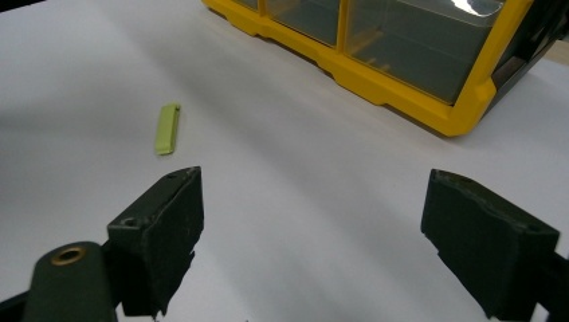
What depth would a depth sensor at the camera report for the surface at (337, 59)? Roughly is fine.
28 cm
depth of the small green strip located at (167, 128)
Roughly is fine.
26 cm
Between the surface at (348, 81) and the surface at (301, 215), which is nearer the lens?
the surface at (301, 215)
How far is the surface at (542, 39) from me, looking through this camera? Roughly is fine.
22 cm
What depth does the camera see the surface at (43, 228) at? Roughly is fine.
21 cm
In this picture, how far from the camera is the surface at (246, 224)? Roughly is fine.
20 cm
Please report the distance between the lens and the surface at (513, 75). Roughly is fine.
23 cm
How far are the small green strip located at (167, 128) and the surface at (246, 224) from each other? Roughly is fine.
12 cm
